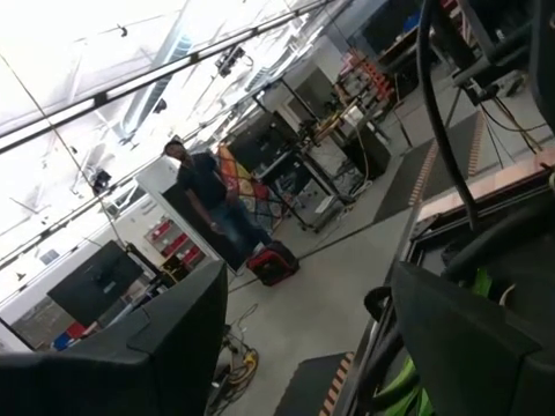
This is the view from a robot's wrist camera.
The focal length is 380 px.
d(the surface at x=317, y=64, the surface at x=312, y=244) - 2.4 meters.
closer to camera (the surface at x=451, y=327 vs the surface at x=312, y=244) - The surface at x=451, y=327.
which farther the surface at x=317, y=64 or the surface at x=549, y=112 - The surface at x=317, y=64.
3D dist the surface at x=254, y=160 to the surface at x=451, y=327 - 4.2 meters.
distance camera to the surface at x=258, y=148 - 4.2 meters.
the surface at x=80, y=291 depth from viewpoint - 2.9 meters.
